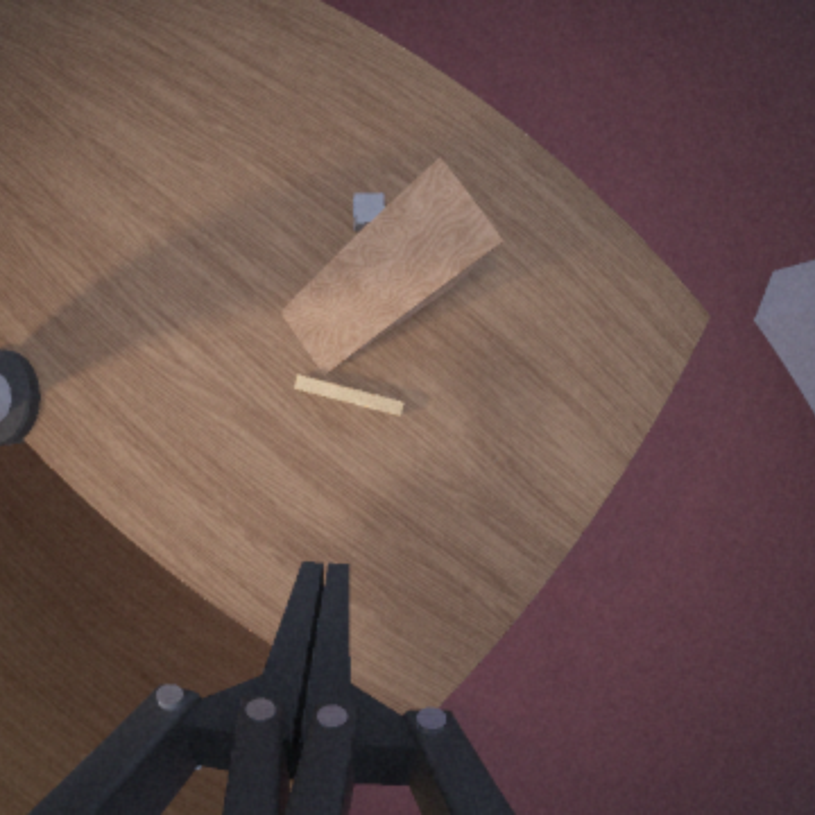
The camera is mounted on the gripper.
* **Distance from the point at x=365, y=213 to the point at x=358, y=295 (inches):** 3.3 inches
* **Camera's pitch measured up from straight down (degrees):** 10°
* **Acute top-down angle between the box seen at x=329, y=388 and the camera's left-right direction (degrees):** 15°
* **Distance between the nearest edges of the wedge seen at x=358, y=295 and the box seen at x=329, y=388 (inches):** 0.2 inches
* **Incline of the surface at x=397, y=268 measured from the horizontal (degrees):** 47°
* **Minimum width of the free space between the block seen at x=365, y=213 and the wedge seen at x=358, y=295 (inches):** 0.4 inches
